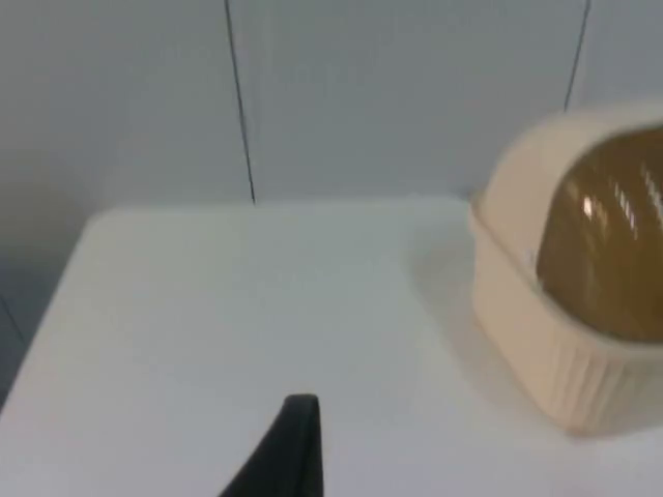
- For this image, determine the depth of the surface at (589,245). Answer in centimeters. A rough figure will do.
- 49 centimeters
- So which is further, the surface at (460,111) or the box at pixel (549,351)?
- the surface at (460,111)
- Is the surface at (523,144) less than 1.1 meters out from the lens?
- yes
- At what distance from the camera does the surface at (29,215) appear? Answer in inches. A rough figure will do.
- 34 inches
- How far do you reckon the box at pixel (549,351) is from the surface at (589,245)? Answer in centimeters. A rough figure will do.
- 9 centimeters
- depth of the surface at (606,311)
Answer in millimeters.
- 482 millimeters
